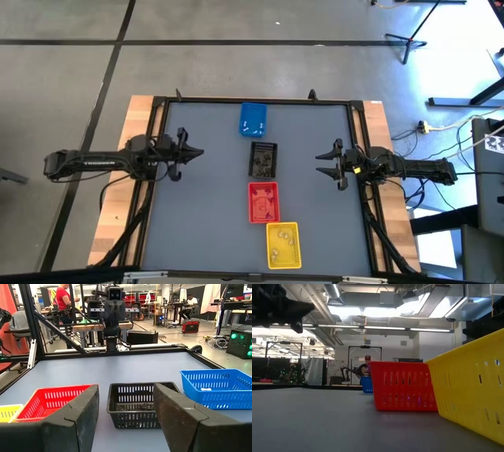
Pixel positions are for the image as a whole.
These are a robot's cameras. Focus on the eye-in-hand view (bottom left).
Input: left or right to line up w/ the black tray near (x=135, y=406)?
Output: Should be right.
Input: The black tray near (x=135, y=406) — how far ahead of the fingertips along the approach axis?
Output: 9 in in the pointing direction.
